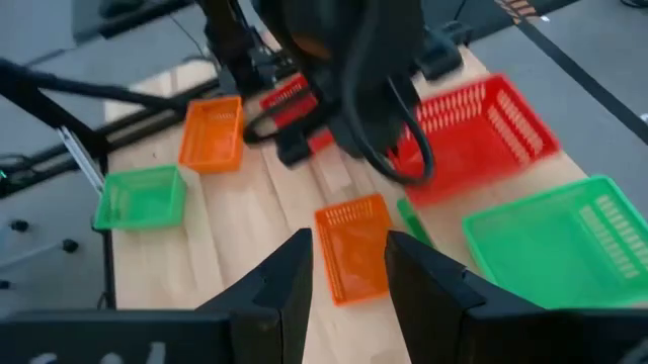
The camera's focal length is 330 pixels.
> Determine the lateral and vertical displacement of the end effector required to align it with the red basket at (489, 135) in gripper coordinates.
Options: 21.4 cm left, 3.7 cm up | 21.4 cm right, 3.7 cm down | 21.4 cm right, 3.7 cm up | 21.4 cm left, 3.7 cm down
21.4 cm right, 3.7 cm down
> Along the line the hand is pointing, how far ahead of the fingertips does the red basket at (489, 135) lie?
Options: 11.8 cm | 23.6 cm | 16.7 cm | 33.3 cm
33.3 cm
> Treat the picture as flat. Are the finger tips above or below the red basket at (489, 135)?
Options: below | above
below
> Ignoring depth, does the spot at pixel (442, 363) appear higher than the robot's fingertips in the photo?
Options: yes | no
no
